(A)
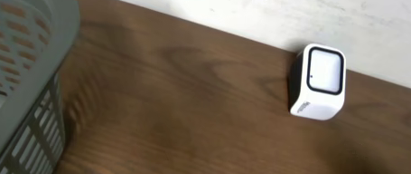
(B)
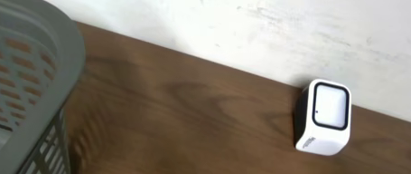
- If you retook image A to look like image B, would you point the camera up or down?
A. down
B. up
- B
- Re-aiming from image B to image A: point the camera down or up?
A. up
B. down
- B
